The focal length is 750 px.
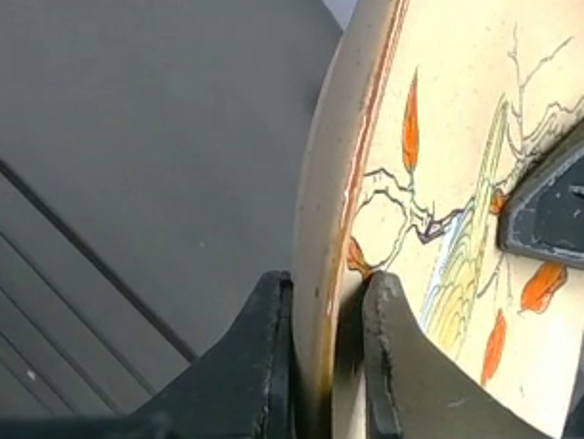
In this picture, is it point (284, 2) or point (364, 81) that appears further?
point (284, 2)

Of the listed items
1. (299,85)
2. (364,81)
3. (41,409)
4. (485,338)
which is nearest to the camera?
(364,81)

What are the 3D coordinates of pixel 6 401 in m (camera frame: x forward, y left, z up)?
(0.444, 0.165, -0.105)

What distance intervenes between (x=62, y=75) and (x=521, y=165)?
444 mm

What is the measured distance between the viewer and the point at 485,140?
0.647 ft

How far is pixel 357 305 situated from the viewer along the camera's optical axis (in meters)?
0.129

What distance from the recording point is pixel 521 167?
0.736 feet

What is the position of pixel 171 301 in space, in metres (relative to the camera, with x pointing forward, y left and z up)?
(0.542, 0.086, -0.059)

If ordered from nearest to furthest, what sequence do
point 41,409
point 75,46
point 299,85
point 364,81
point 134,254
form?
point 364,81
point 41,409
point 134,254
point 75,46
point 299,85

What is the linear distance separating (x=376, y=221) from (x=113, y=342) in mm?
391

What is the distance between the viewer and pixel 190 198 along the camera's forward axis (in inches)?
23.57

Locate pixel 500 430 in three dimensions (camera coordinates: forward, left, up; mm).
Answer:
(76, -21, -21)

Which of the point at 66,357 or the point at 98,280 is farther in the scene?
the point at 98,280

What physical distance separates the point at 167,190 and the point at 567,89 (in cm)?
40.1

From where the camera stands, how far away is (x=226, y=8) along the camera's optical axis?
2.431 feet

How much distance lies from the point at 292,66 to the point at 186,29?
121 mm

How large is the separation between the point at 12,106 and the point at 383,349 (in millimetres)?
498

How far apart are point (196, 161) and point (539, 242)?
0.425 meters

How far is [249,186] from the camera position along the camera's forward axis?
2.109ft

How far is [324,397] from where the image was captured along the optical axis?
103 millimetres

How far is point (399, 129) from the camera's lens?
0.150 m

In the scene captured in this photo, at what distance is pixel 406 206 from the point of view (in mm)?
158

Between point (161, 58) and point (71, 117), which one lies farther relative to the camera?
point (161, 58)
